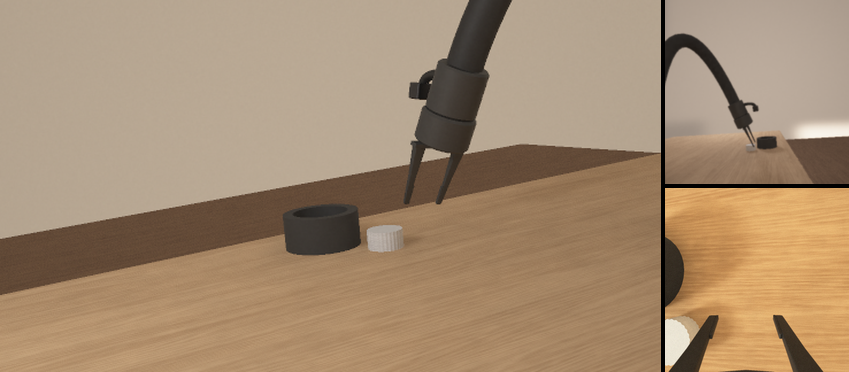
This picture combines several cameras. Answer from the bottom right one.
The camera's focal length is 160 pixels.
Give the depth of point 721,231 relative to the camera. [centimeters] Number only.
19.3

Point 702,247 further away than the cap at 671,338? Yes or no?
Yes.

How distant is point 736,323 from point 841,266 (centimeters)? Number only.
12.9

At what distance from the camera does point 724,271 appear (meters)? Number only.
0.188

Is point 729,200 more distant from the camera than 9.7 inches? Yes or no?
No.

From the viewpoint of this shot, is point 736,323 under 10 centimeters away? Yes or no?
No.

